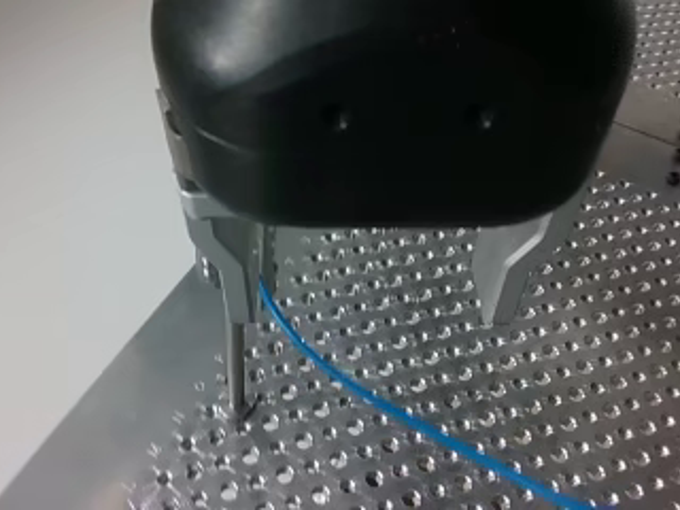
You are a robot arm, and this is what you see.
What's the depth to the slim metal rod located at (232, 368)? Measure in millimetres.
303
What's the depth to the point at (462, 464)? Measure in millimetres.
332
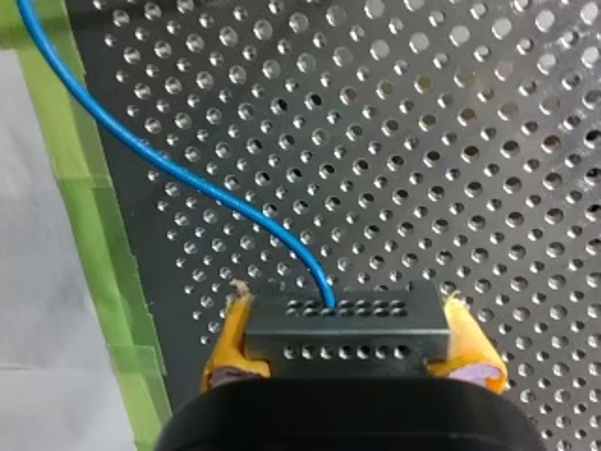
What's the depth to the point at (226, 226)? Measure in millimetres.
358
What's the depth to the point at (145, 250)? Measure in millimetres.
381
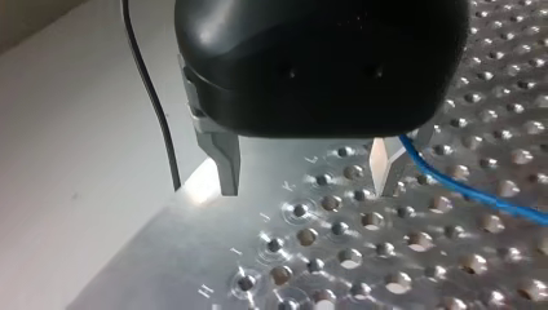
What's the depth to the point at (101, 283)? Measure in millimetres.
172
What's the depth to the point at (359, 243)? Measure in millimetres.
162
